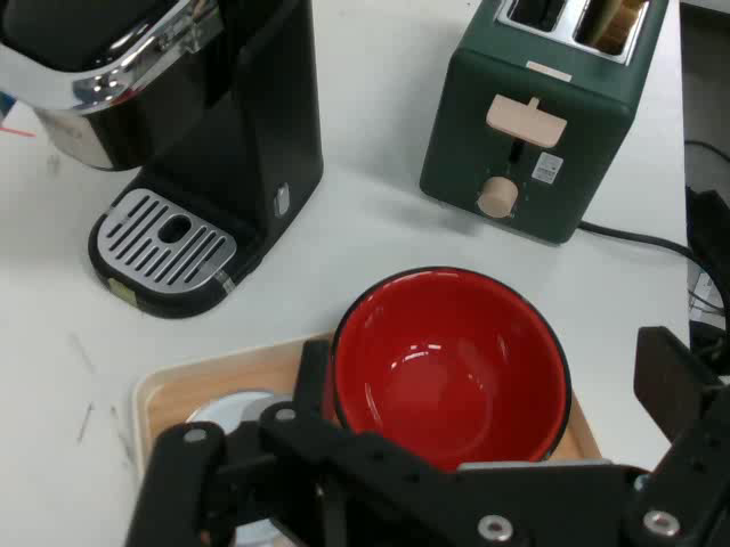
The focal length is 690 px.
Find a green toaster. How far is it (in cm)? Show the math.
Pixel: (545, 76)
Endpoints: (448, 74), (628, 127)
Size in pixels = √((628 − 448)² + (127 − 74)²) = 188 px
Real size ≈ 12.3 cm
Distance from the camera = focal length × real size / size in pixels = 690 × 12.3 / 188 = 45.1 cm
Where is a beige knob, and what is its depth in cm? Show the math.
Pixel: (497, 198)
Endpoints: (490, 215), (505, 178)
Size in pixels = √((505 − 490)² + (215 − 178)²) = 40 px
Real size ≈ 3.1 cm
Distance from the camera = focal length × real size / size in pixels = 690 × 3.1 / 40 = 53.5 cm
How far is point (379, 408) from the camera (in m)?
0.473
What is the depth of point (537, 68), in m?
0.451
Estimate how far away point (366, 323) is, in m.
0.472
